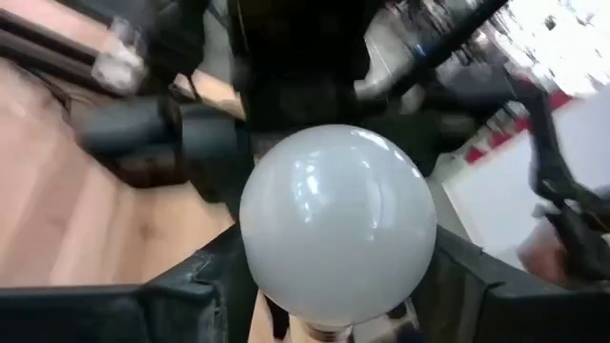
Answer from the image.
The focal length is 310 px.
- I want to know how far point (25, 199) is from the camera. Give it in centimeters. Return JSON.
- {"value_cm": 33.2}
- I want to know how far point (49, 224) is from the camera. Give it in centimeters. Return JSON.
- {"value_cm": 33.2}
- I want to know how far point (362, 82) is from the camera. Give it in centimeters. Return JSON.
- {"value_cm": 13.3}
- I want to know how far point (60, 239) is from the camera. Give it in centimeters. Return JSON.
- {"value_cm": 33.0}
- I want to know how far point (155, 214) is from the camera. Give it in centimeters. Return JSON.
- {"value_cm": 41.3}
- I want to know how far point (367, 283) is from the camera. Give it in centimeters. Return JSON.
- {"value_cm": 7.3}
